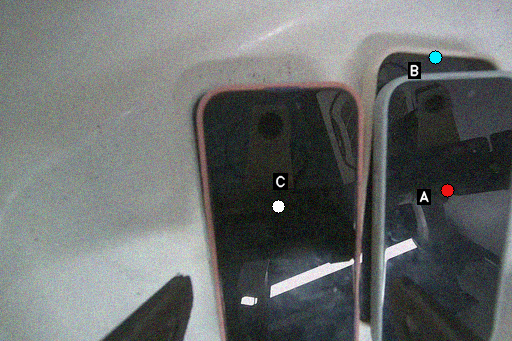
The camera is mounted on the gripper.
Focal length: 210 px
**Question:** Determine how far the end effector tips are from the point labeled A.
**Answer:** 9.5cm

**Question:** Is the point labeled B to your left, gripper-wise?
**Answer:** no

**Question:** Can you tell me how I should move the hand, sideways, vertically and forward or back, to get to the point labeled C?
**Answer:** left: 0.2cm, up: 1.9cm and forward: 2.3cm

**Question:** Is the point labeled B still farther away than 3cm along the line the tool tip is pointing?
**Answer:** yes

